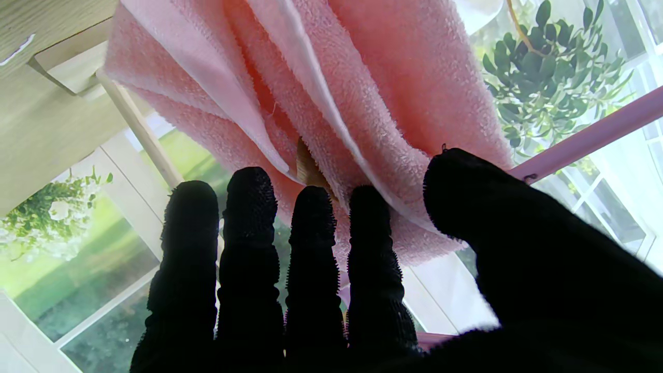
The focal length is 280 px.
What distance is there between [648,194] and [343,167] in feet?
2.91

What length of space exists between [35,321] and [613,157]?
3.775 ft

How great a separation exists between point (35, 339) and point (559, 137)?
1049 mm

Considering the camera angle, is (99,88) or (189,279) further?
(99,88)

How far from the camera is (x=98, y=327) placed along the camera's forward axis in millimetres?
473

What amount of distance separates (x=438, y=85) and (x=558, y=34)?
0.67m

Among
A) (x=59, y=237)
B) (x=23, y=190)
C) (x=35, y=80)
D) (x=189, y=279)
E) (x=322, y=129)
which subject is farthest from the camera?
(x=59, y=237)

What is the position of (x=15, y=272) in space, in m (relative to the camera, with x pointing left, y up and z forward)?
(0.488, -0.135, 0.442)

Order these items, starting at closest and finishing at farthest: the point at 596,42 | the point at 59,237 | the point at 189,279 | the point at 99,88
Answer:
the point at 189,279 → the point at 99,88 → the point at 59,237 → the point at 596,42

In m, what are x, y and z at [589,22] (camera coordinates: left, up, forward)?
(-0.536, 0.329, 0.552)

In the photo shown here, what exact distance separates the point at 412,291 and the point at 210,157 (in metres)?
0.46

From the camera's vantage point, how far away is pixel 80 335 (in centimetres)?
46.7

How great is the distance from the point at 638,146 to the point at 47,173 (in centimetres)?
112.3

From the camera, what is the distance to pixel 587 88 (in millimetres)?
583

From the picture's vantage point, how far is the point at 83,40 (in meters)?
0.23

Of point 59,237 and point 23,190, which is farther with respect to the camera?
point 59,237

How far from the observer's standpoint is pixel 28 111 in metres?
0.27

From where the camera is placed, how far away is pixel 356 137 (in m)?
0.11

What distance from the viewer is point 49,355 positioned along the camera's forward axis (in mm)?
456

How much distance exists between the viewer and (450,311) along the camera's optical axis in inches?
22.11

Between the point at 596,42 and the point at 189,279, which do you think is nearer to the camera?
the point at 189,279

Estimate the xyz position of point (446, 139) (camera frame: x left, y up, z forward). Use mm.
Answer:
(-52, 20, 117)

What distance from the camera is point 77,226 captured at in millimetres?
463
